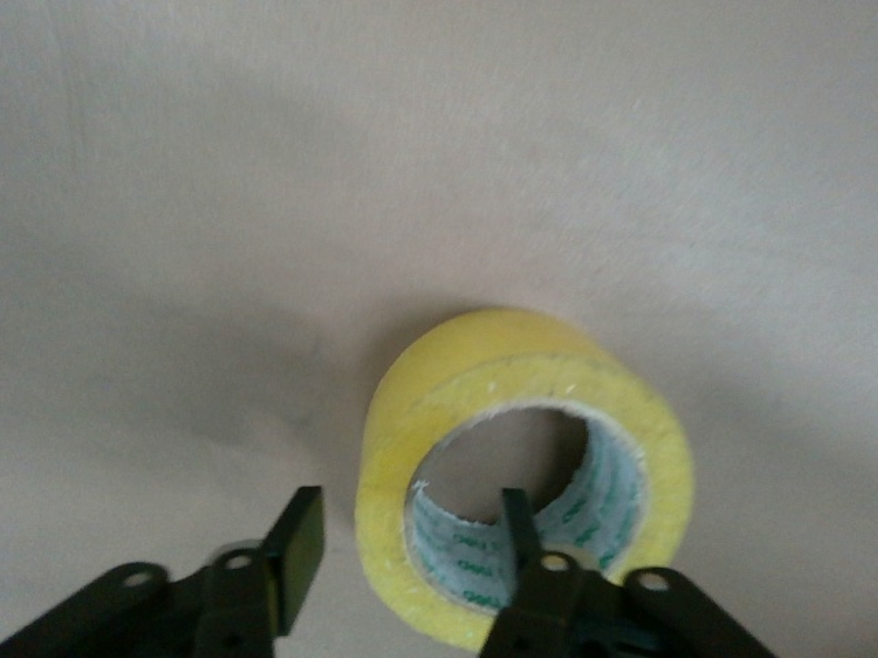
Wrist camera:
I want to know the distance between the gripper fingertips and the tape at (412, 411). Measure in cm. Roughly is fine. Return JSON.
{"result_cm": 5}
